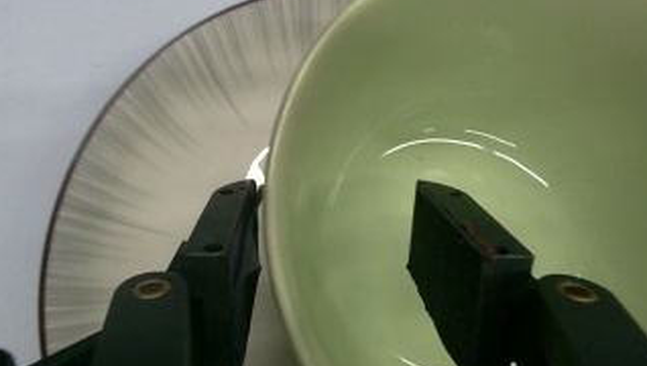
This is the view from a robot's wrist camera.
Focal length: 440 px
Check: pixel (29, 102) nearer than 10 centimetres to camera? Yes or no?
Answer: No
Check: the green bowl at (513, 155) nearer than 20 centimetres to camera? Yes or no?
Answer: Yes
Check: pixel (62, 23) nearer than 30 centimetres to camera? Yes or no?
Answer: Yes
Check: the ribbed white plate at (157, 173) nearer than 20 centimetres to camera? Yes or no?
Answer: Yes
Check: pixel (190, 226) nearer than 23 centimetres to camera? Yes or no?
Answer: Yes
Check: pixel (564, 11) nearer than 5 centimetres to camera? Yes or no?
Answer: No
